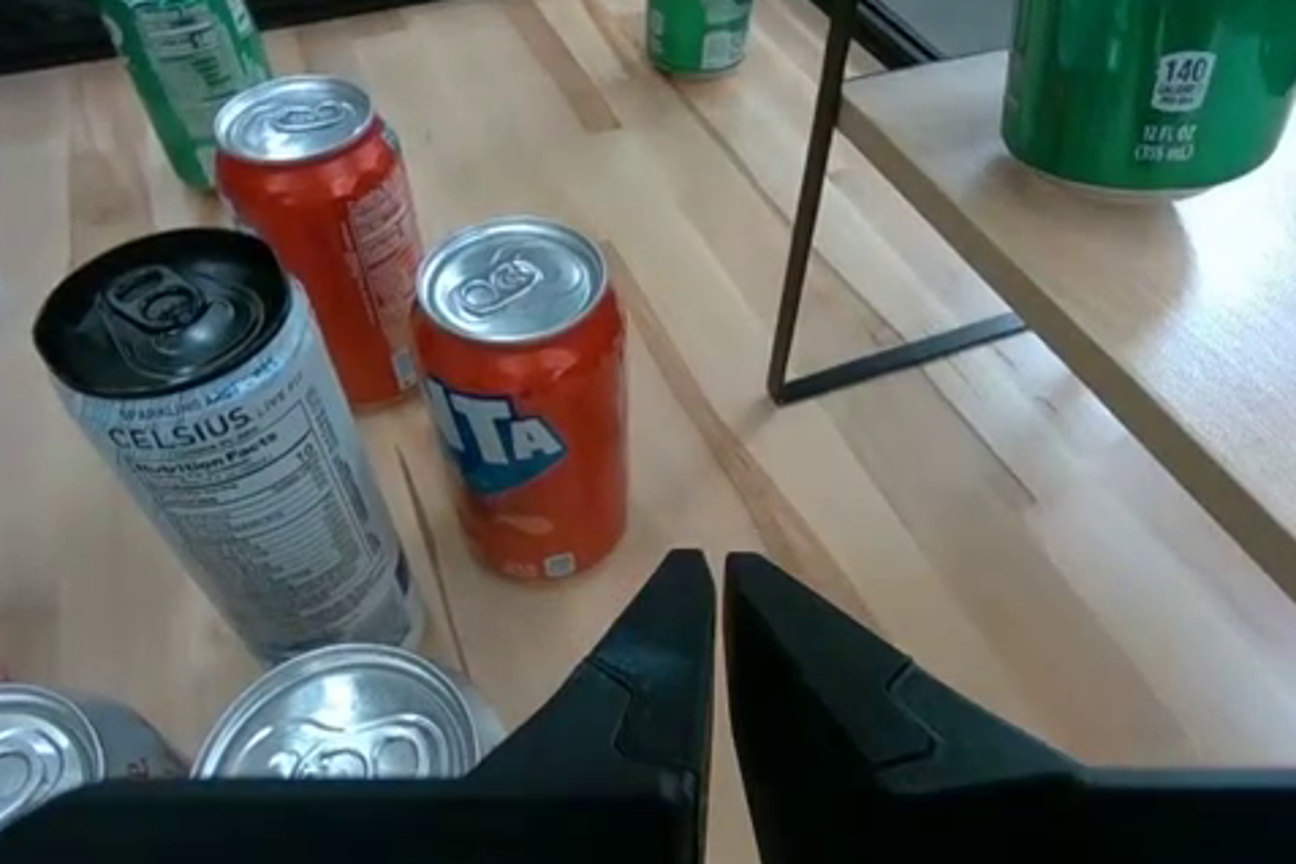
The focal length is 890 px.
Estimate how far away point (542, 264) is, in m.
0.26
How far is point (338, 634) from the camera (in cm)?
26.2
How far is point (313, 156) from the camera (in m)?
0.29
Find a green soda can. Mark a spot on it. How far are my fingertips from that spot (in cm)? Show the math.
Where the fingertips would meet: at (736, 598), depth ≈ 10.9 cm
Green soda can: at (175, 9), depth ≈ 40.4 cm
Ahead = object depth − fingertip depth = 40.4 − 10.9 = 29.5 cm
Right of the fingertips ≈ -22.9 cm
Down from the fingertips ≈ -22.0 cm
Distance = √(ahead² + right² + down²) = √(29.5² + (-22.9)² + (-22.0)²) = 43.3 cm
